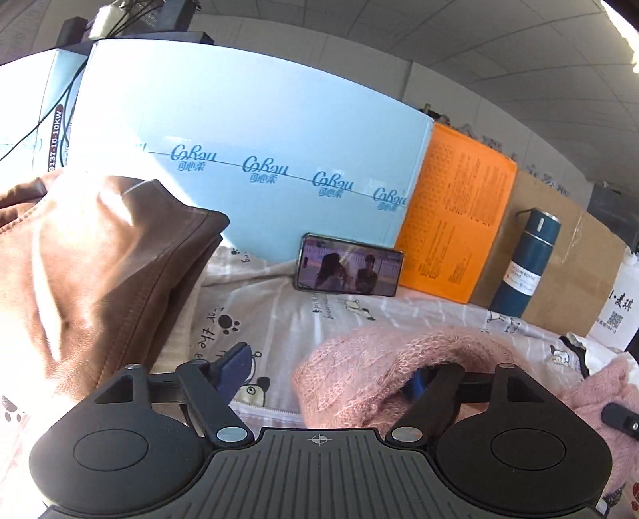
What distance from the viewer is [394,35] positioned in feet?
8.457

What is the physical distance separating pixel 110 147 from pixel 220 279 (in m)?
0.211

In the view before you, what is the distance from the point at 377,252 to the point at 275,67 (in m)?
0.278

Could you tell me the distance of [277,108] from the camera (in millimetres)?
300

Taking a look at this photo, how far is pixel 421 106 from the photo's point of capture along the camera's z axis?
3.420m

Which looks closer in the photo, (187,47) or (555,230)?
(187,47)

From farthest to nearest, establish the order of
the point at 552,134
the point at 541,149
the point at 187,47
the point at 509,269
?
the point at 541,149
the point at 552,134
the point at 509,269
the point at 187,47

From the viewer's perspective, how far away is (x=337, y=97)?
31.1 centimetres

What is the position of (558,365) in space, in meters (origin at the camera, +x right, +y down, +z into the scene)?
(0.370, 0.142, 0.338)

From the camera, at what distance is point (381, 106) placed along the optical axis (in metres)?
0.329

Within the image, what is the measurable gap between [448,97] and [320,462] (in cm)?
453.1

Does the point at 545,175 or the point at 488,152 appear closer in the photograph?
the point at 488,152

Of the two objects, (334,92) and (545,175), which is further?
(545,175)

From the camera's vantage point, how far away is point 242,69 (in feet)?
0.878

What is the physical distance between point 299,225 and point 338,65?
3887 mm

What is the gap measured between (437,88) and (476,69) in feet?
2.494

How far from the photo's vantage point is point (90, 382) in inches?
4.18

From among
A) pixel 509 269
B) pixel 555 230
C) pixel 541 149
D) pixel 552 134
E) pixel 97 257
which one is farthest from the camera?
pixel 541 149

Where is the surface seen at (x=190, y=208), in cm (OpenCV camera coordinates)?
(-11.2, -5.7, 23.5)

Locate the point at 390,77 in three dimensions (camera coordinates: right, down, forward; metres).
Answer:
(0.944, -2.651, 3.290)

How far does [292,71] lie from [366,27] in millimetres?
3557

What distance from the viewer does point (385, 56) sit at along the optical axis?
3.160 m

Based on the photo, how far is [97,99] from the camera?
0.743 ft
